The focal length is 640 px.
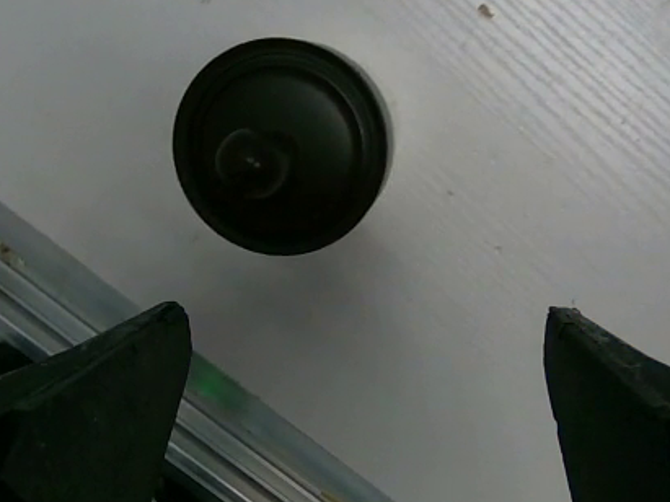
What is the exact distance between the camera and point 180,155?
0.18 metres

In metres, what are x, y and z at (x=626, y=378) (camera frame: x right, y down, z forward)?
(0.045, 0.020, 0.095)

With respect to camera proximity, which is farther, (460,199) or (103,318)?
(103,318)

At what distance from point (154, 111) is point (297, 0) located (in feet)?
0.26

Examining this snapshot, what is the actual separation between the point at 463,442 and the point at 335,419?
0.07 meters

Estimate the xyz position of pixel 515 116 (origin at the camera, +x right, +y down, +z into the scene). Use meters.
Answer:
(0.079, -0.059, 0.274)

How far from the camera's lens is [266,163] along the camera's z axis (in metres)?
0.15

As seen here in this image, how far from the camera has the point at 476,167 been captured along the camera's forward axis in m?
0.28

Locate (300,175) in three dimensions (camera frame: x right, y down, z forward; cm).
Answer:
(-0.9, -2.1, 17.8)

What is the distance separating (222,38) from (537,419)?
0.756ft

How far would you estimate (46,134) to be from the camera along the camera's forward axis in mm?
300

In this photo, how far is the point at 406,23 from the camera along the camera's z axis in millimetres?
271

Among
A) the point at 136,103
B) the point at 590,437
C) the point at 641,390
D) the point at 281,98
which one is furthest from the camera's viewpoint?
the point at 136,103

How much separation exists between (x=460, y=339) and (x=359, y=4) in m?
0.16

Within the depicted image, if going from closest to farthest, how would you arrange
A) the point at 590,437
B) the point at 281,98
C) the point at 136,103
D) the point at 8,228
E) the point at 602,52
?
1. the point at 590,437
2. the point at 281,98
3. the point at 602,52
4. the point at 136,103
5. the point at 8,228

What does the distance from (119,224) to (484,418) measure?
0.20 metres

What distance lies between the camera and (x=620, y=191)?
0.908 feet

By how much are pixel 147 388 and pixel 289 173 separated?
56 millimetres

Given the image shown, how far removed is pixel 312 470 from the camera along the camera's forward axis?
328mm

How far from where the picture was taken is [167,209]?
30.2 centimetres

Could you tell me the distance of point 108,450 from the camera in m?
0.11

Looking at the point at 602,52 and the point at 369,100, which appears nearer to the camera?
the point at 369,100

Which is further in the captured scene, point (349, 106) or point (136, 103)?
point (136, 103)
